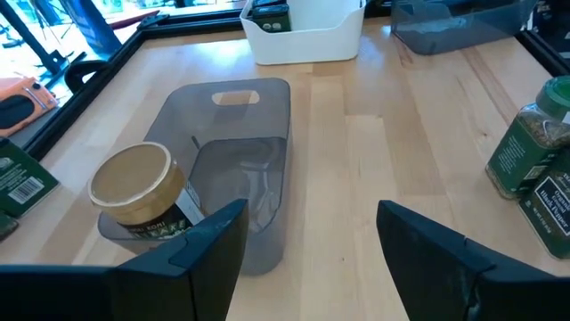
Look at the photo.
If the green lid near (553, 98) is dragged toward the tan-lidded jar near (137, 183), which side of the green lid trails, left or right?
right
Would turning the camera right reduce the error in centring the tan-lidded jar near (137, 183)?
no
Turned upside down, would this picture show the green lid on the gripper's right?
no
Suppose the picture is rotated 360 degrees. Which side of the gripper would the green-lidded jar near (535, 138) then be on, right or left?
right
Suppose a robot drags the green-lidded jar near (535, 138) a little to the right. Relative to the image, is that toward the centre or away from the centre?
away from the centre
